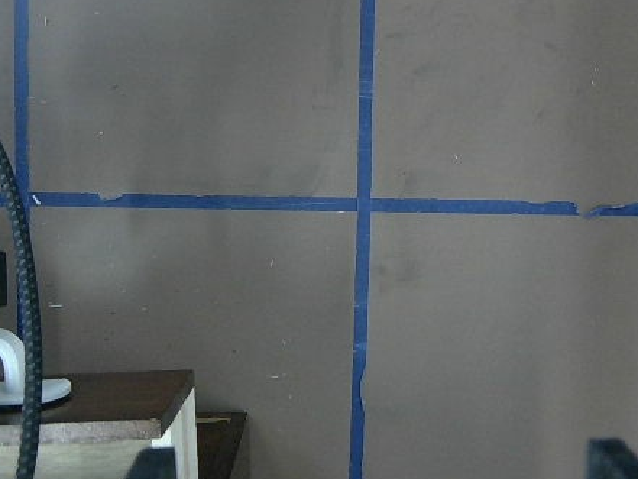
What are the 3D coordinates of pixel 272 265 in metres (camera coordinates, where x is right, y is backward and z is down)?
(-0.033, -0.486, 0.019)

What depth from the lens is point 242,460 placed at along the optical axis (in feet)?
1.651

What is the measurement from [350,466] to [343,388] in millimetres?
60

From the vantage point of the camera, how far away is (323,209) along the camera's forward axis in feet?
1.580

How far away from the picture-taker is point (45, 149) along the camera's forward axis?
0.477m

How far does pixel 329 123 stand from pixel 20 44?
0.732 ft

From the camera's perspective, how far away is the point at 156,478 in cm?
13.3

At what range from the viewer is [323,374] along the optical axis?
1.627 feet

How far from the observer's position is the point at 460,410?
499mm

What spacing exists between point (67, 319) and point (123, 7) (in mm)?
226

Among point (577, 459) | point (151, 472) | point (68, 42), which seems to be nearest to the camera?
point (151, 472)

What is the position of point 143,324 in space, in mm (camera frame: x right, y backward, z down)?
(-127, -492, 62)

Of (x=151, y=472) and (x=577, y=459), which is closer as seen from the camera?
(x=151, y=472)

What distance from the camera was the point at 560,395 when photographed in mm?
497

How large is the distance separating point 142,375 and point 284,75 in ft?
0.729

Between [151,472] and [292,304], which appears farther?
[292,304]

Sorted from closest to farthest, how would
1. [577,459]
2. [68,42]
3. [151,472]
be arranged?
[151,472], [68,42], [577,459]

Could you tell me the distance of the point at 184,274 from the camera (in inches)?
19.18

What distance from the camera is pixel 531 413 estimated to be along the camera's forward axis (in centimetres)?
49.9

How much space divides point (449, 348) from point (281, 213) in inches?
6.18

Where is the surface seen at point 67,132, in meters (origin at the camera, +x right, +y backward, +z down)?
(-0.178, -0.475, -0.076)

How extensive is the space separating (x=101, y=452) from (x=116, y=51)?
0.876 ft

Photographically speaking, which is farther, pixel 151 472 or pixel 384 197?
pixel 384 197
